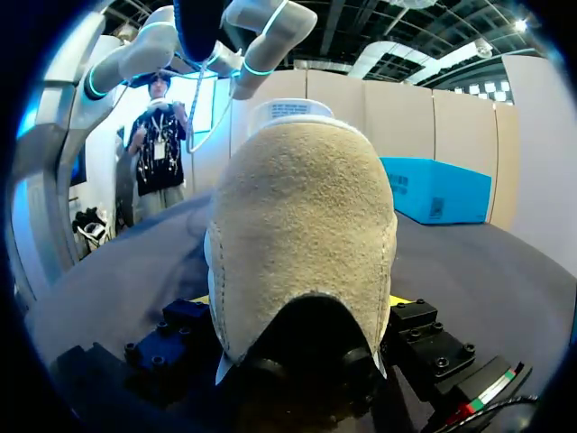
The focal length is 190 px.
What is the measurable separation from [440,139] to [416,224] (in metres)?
1.972

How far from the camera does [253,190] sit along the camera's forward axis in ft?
0.216

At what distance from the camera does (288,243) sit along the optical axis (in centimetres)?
6.2

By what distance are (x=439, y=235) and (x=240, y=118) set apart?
1.987 m

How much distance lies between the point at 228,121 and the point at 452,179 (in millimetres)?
2030

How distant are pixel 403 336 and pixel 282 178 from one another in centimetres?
8.0

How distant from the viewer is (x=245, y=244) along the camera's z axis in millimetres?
64

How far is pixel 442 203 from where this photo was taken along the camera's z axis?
1.108 ft

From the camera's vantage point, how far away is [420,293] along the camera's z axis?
0.495 feet

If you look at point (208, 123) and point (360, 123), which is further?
point (360, 123)

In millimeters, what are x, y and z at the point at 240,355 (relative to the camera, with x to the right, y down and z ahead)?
(-24, 52, 58)

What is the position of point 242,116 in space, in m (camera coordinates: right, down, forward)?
(-0.601, -1.087, 1.681)

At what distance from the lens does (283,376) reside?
4.5 centimetres

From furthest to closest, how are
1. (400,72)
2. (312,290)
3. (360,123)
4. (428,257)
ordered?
1. (400,72)
2. (360,123)
3. (428,257)
4. (312,290)

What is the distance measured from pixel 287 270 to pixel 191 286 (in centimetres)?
14.9

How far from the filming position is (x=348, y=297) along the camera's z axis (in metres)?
0.061

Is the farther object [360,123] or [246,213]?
[360,123]

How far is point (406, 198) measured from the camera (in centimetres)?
41.0

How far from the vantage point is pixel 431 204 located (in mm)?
336

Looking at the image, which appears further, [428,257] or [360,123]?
[360,123]

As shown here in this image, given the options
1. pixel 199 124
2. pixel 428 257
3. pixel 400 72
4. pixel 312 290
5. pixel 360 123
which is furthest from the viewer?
pixel 400 72

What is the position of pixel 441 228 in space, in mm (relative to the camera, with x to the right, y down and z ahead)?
(301, 14, 327)

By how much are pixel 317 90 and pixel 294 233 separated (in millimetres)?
2028
